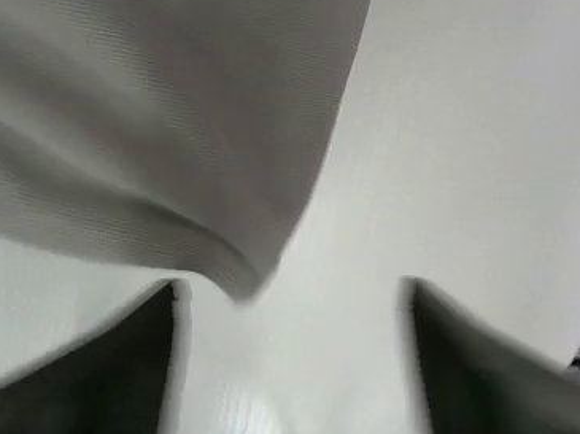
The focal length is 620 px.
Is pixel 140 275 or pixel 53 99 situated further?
pixel 140 275

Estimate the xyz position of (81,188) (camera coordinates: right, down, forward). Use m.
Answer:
(-0.077, -0.011, 0.229)

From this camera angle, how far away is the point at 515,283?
333 millimetres

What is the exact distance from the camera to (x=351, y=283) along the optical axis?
298 mm

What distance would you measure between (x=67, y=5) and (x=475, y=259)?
222 millimetres

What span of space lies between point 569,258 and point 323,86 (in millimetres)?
188

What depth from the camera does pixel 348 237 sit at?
28.3 cm

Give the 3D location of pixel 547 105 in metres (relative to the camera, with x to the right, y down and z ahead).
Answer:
(0.117, -0.051, 0.279)

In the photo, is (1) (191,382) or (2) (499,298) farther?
(2) (499,298)

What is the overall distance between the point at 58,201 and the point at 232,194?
66 mm

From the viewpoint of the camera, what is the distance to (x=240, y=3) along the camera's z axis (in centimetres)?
21.6

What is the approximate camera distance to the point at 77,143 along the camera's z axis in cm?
22.1

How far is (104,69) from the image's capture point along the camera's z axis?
8.33 inches

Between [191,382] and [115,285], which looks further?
[191,382]

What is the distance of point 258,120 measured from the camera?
23.8 cm

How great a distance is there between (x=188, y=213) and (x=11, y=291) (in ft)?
0.252

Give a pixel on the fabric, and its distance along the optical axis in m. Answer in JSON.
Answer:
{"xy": [78, 31], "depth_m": 0.202}

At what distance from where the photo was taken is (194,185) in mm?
243
